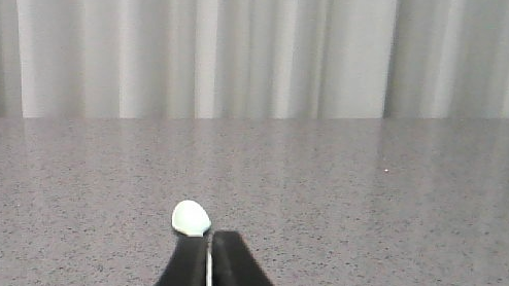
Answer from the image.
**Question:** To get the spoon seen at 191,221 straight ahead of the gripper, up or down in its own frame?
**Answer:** Down.

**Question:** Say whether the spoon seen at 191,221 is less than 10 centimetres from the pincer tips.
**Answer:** No.

